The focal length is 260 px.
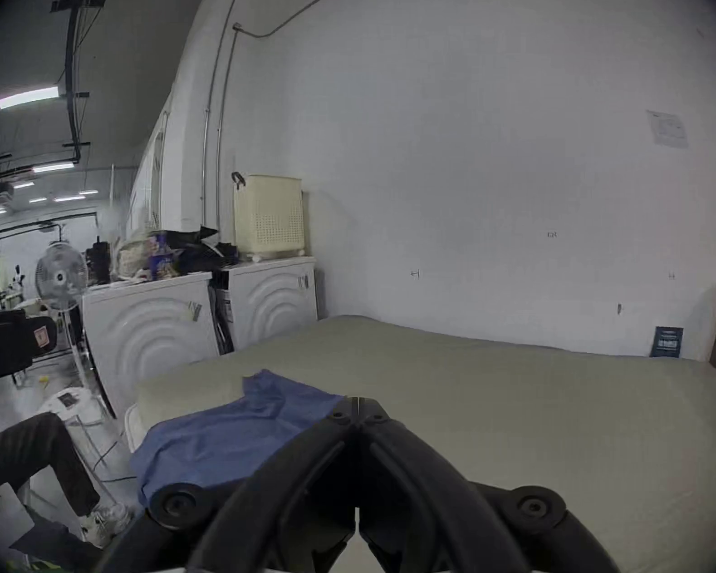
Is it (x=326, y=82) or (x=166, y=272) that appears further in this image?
(x=326, y=82)

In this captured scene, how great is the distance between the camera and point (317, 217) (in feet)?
5.300

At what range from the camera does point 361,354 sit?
963 mm

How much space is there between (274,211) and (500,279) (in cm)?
122.6

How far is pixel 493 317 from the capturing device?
3.417 feet

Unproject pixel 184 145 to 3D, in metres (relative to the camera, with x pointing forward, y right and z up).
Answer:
(1.470, -1.311, 1.058)

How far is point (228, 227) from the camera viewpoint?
6.140 ft

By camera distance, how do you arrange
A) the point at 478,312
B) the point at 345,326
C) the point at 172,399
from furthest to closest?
the point at 345,326
the point at 478,312
the point at 172,399

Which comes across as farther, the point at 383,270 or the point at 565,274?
the point at 383,270

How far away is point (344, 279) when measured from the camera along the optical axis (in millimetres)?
1555

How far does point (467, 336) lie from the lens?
1136 mm

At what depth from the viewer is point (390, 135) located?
1.207 meters

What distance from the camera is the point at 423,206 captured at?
117.7 centimetres

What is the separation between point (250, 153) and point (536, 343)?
7.937ft

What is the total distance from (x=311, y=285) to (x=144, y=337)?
37.34 inches

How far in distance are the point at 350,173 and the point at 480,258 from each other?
33.82 inches

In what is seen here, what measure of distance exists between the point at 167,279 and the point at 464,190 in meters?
1.315

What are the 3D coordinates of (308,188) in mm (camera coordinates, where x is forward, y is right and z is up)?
(1624, -330, 652)

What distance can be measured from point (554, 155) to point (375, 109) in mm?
956

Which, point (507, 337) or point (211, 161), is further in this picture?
point (211, 161)

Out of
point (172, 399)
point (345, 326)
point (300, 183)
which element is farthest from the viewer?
point (300, 183)

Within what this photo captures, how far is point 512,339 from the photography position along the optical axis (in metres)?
0.997

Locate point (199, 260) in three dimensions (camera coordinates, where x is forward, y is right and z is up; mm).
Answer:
(1029, -721, 117)
